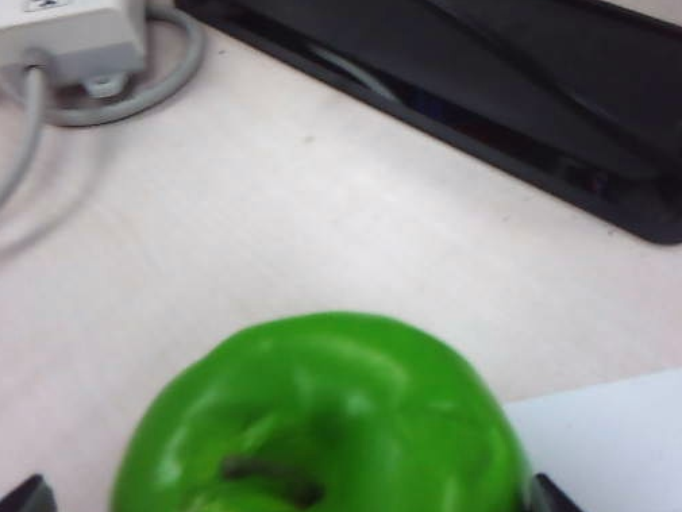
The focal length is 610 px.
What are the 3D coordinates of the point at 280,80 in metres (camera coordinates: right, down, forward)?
(-0.027, -0.078, 0.271)

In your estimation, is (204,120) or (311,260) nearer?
(311,260)

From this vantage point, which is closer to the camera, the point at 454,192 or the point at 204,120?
the point at 454,192

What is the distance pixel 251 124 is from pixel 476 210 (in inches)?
3.98

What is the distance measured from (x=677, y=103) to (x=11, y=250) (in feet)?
0.83

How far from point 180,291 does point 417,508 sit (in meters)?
0.13

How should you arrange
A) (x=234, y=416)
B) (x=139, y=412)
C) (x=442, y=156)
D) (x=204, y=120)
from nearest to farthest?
(x=234, y=416), (x=139, y=412), (x=442, y=156), (x=204, y=120)

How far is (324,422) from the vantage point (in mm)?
106

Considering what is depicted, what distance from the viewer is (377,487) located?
9.8 centimetres

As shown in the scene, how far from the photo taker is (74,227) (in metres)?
0.23

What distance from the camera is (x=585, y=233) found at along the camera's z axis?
206mm

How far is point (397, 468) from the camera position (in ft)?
0.32

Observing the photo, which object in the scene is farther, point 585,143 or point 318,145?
point 318,145

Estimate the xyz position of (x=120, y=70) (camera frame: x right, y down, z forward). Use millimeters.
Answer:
(-92, -77, 256)

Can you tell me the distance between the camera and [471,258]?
205mm

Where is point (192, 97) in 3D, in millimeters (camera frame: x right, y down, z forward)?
(-65, -69, 269)

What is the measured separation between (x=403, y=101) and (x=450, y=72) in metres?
0.02

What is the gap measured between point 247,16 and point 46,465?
0.21 meters

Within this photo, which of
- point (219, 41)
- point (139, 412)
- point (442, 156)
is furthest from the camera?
point (219, 41)

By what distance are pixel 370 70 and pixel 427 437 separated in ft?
0.63

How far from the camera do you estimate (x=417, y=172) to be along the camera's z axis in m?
0.23

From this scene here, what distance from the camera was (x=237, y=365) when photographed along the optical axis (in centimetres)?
11.7

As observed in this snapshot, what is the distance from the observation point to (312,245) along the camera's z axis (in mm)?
215
